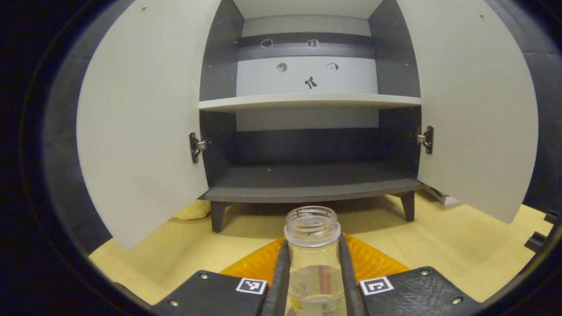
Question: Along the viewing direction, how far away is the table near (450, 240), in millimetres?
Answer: 227mm, roughly.

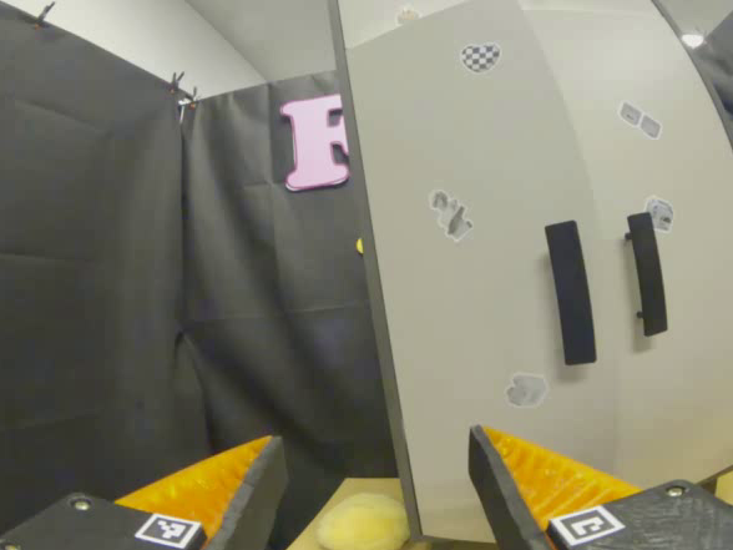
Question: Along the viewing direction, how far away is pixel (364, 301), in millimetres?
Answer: 1002mm, roughly.

